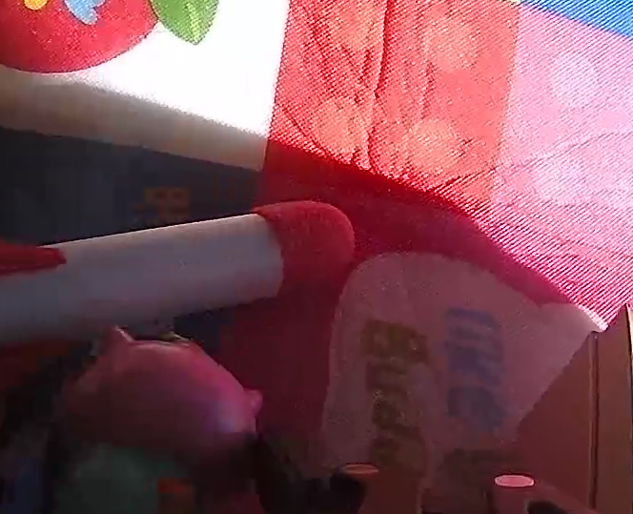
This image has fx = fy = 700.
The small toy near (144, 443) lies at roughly 0.118 meters from the camera.
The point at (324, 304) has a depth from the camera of 0.253 meters.
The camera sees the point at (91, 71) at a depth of 0.283 meters.
